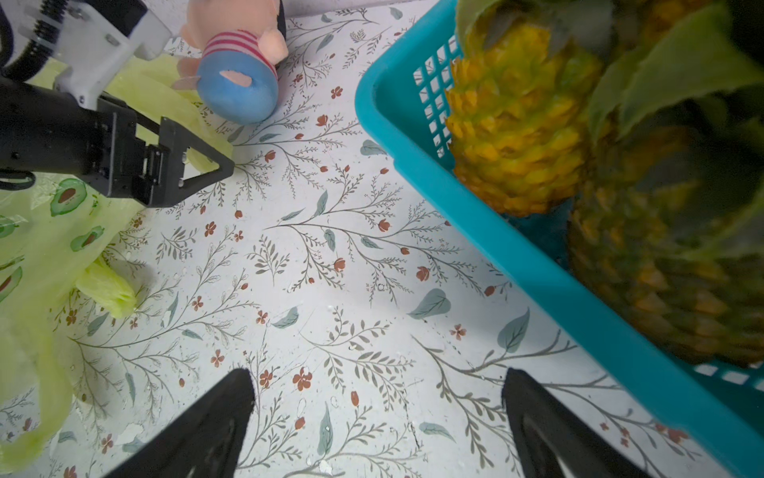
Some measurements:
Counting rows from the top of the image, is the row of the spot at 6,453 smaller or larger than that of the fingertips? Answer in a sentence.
The row number is larger for the spot at 6,453.
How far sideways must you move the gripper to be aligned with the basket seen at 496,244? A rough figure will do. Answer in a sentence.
The left/right gap between the gripper fingers and the basket seen at 496,244 measures 0.05 m right.
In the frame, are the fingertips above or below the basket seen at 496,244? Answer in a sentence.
In the frame, the fingertips are below the basket seen at 496,244.
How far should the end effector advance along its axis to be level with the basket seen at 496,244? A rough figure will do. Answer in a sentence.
Looking down the gripper's axis, the fingertips are behind the basket seen at 496,244 by 0.04 m.
